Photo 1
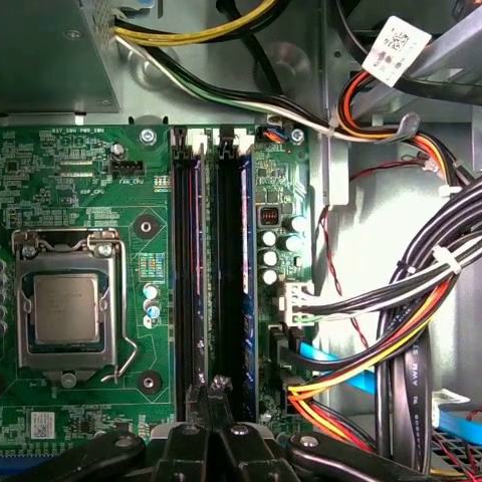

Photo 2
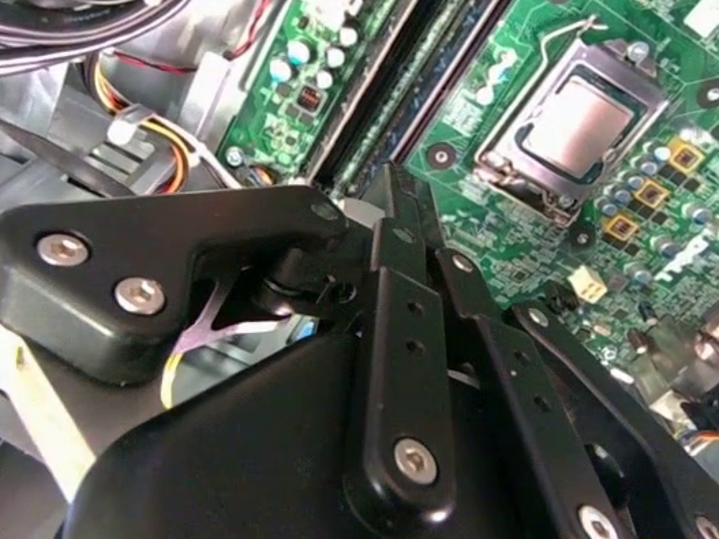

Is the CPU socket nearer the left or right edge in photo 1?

left

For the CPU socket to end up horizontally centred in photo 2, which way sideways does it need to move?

left

